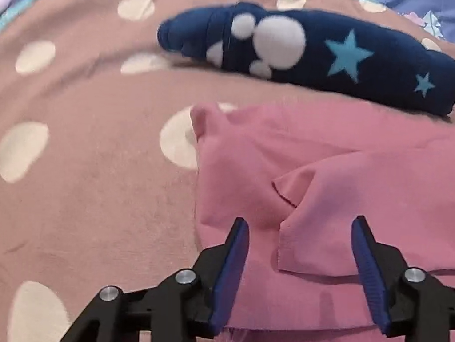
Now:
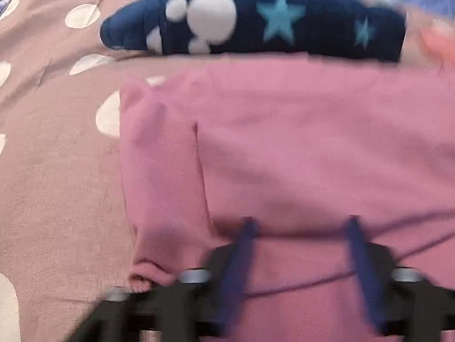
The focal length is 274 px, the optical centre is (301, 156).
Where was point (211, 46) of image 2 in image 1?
[273, 70]
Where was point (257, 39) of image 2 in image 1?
[321, 73]
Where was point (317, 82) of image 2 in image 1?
[379, 135]
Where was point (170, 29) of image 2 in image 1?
[234, 46]
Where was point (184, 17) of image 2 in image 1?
[250, 36]
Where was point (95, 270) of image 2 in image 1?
hidden
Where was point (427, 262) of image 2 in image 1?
hidden
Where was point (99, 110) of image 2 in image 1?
[163, 129]
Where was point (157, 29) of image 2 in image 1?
[220, 43]
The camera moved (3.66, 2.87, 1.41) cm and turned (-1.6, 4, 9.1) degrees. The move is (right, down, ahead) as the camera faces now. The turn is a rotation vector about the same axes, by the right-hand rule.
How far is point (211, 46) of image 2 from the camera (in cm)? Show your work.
Same point in image 1: (273, 70)
Lens distortion: too large to triangulate
Depth ≈ 29.2 cm
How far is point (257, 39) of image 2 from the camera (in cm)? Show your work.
Same point in image 1: (321, 73)
Lens distortion: too large to triangulate
Depth ≈ 28.7 cm
